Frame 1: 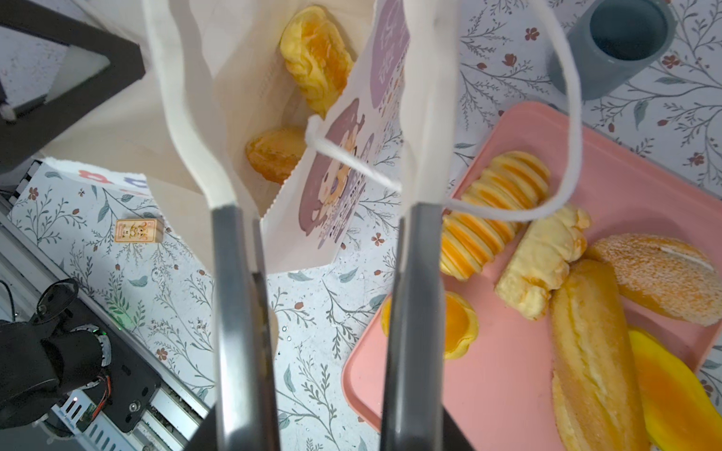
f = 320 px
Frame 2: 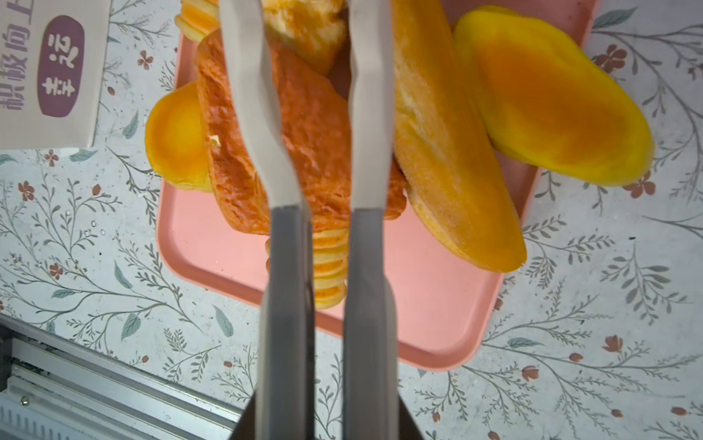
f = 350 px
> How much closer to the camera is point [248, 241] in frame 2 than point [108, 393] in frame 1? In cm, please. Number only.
8.6
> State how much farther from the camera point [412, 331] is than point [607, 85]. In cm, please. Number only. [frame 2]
9.2
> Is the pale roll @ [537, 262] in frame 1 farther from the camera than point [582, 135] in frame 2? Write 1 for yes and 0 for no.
1
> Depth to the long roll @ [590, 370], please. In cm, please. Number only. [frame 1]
30.7
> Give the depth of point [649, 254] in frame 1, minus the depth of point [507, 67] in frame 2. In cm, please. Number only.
12.6
